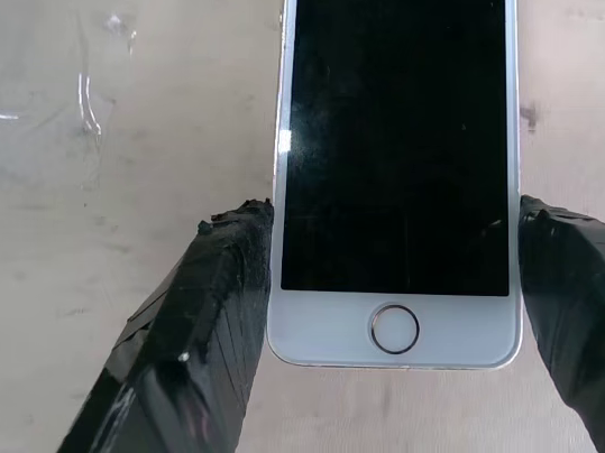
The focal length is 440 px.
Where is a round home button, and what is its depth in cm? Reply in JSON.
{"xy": [396, 327], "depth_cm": 9.4}
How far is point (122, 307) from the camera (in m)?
0.111
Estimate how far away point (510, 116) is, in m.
0.102
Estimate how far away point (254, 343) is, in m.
0.082
